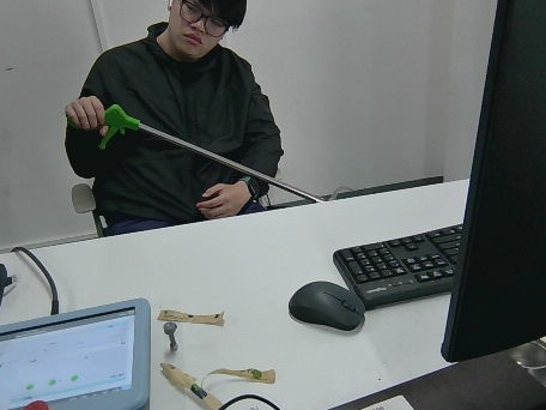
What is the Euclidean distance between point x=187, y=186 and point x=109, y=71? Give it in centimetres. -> 37 centimetres
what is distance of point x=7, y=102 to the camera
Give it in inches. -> 82 inches
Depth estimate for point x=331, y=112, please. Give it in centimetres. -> 231 centimetres
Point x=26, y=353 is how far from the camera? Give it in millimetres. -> 721 millimetres
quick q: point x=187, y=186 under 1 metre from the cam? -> no
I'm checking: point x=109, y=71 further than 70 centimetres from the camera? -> yes
